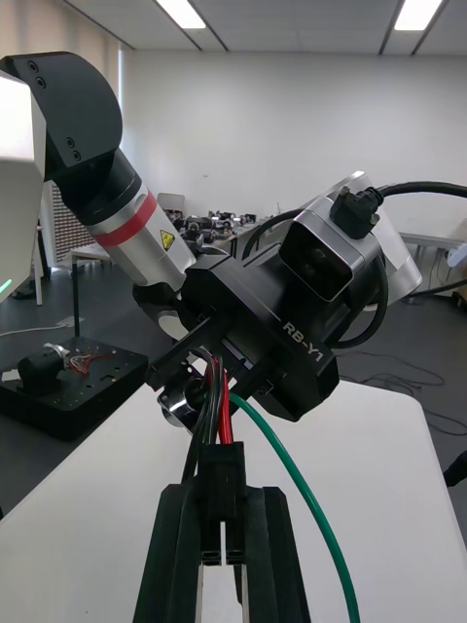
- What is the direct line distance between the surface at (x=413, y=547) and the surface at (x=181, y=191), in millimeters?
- 4724 mm
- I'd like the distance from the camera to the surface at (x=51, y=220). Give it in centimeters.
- Maybe 407.8 cm.
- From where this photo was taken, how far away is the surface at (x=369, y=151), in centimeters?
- Roughly 417.2 cm from the viewpoint.
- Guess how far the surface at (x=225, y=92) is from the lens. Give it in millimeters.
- It's about 4394 mm away.
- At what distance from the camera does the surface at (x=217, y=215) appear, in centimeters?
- 455.3 cm, roughly.
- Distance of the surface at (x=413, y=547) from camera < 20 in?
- No
